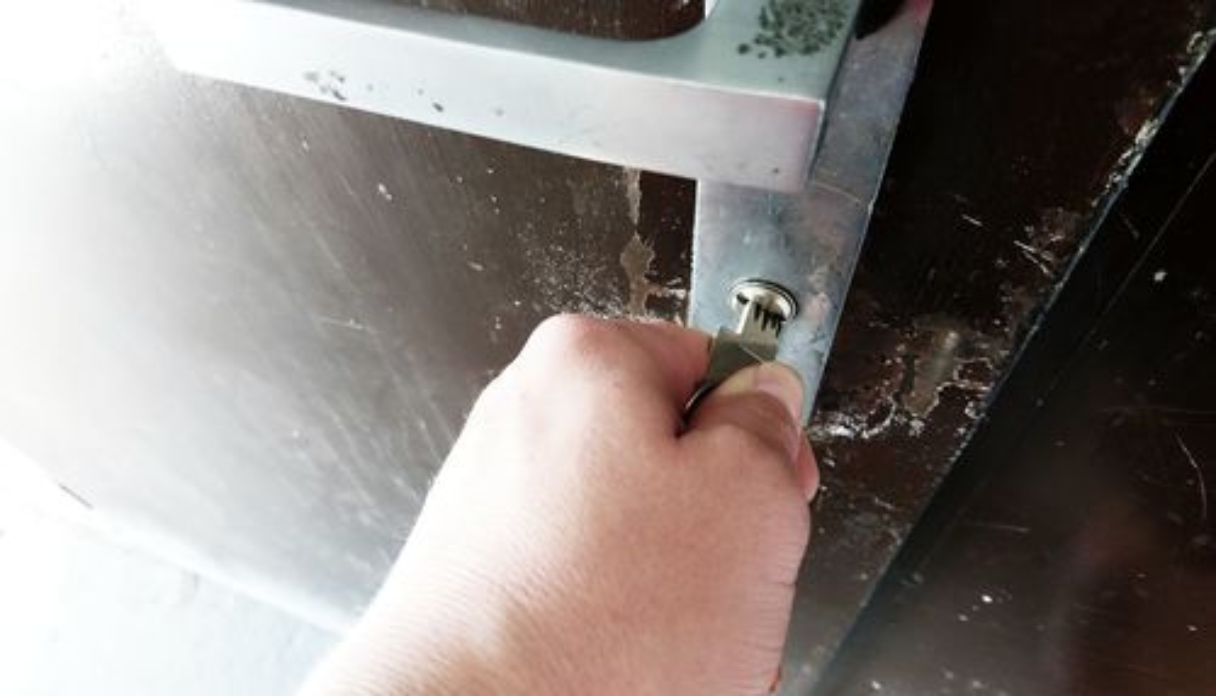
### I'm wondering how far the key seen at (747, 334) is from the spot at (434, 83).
0.09 meters

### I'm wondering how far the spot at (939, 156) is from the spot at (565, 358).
0.09 meters

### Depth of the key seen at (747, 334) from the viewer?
0.34 meters

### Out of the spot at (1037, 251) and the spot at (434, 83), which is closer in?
The spot at (434, 83)

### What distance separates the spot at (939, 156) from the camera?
0.33 meters

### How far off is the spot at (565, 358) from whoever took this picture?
0.34 meters

